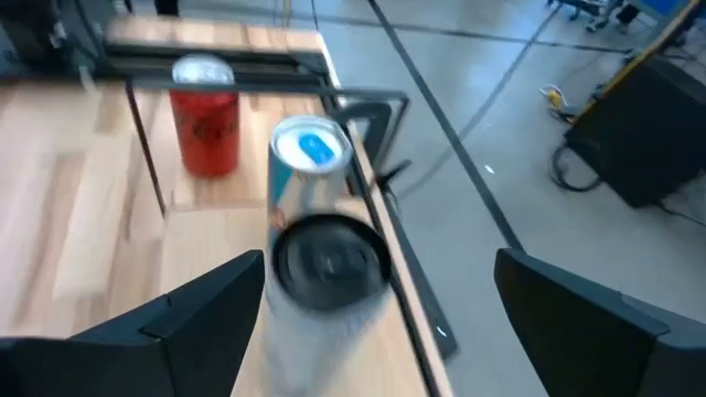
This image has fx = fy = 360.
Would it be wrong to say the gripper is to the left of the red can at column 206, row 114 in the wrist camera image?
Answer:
yes
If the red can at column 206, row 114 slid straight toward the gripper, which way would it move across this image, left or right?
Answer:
right
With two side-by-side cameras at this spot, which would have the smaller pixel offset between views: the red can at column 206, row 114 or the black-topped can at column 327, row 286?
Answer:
the red can
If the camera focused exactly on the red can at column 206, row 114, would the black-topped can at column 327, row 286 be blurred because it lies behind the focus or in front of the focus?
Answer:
in front of the focus
